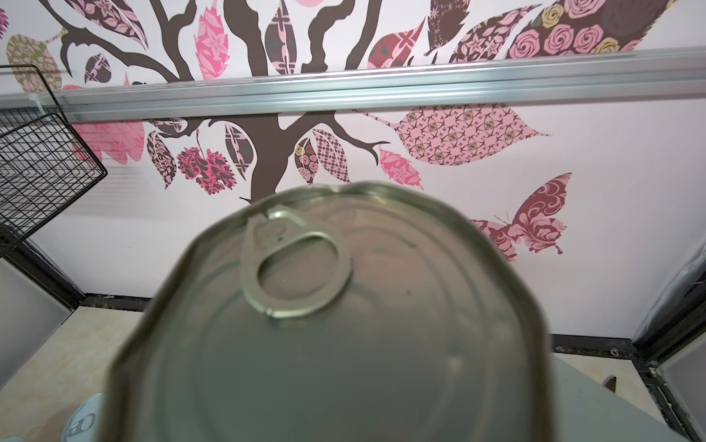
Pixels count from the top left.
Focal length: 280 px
Query: What's the depth of point (204, 166) in this frame?
(A) 71.0 centimeters
(B) 23.6 centimeters
(C) 123.3 centimeters
(D) 40.9 centimeters
Result: D
Query: what is distance of point (679, 61) to the camera
(A) 47.9 centimeters
(B) 22.4 centimeters
(C) 102.5 centimeters
Result: B
Query: From this vantage point, how far off is point (195, 168)?
(A) 41.3 centimeters
(B) 22.6 centimeters
Result: A
Query: Give an estimate of the distance between point (93, 14) and point (249, 95).
(A) 71.3 centimeters
(B) 36.2 centimeters
(C) 18.4 centimeters
Result: C
Query: Please estimate how far point (364, 8) lies from point (679, 61).
(A) 104.1 centimeters
(B) 27.0 centimeters
(C) 53.0 centimeters
Result: B
Query: depth from camera for point (364, 8)
(A) 25.6 centimeters
(B) 15.3 centimeters
Result: A
Query: How far back from the lens is point (93, 14)?
(A) 11.0 centimeters
(B) 6.8 centimeters
(C) 17.9 centimeters
(D) 29.0 centimeters
Result: D
Query: Range to point (276, 59)?
(A) 48.7 centimeters
(B) 79.7 centimeters
(C) 29.7 centimeters
(D) 18.1 centimeters
Result: C
